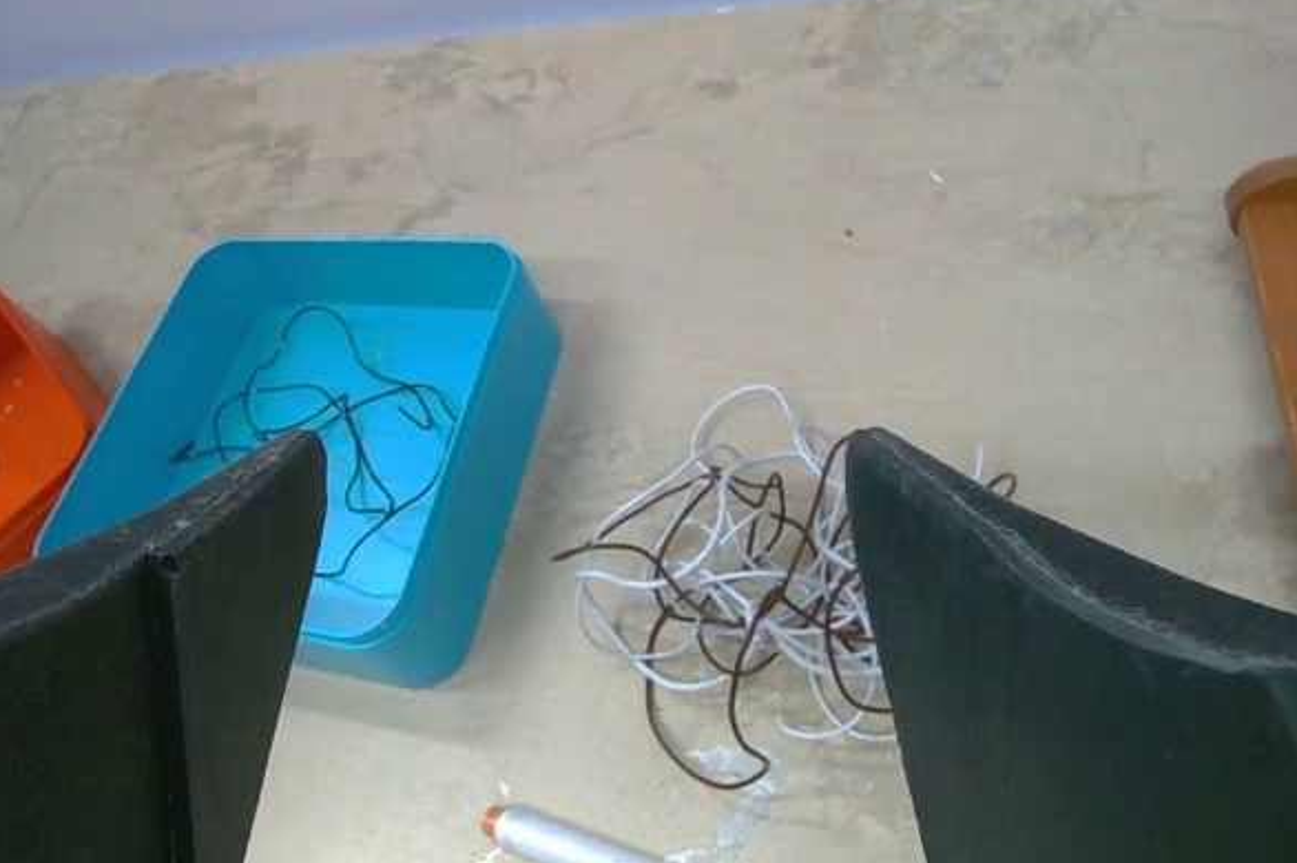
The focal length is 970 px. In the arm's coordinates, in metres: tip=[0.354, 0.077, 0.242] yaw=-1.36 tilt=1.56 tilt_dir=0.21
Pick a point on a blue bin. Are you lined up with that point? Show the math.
Blue bin: at (304, 321)
Where the gripper would land if lowered straight down: (790, 795)
Gap right in the image ≈ -0.224 m
Gap up in the image ≈ 0.248 m
Image right, in the arm's axes = (cos(yaw), sin(yaw)) = (cos(-1.36), sin(-1.36)) = (0.209, -0.978)
Image up, in the arm's axes = (-sin(yaw), cos(yaw)) = (0.978, 0.209)
Move = gap right × image right + gap up × image up = -0.224 × (0.209, -0.978) + 0.248 × (0.978, 0.209) = (0.196, 0.271) m
Target = tip + move = (0.354, 0.077) + (0.196, 0.271) = (0.550, 0.348) m
Length of the move = √(0.196² + 0.271²) = 0.334 m
Lined up (within 0.02 m)? 0.334 ≥ 0.02, so no
